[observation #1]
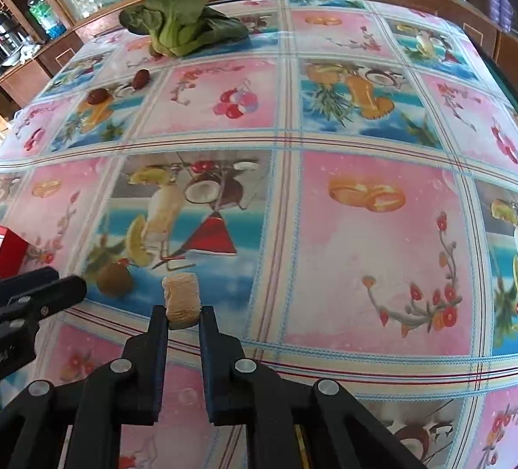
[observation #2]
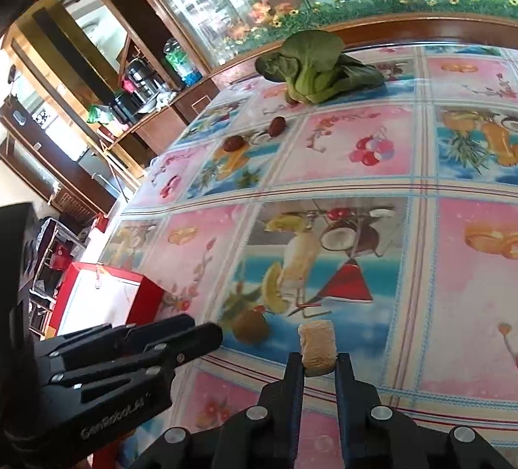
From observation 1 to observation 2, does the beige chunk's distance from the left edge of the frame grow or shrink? grow
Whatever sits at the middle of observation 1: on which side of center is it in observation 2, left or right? right
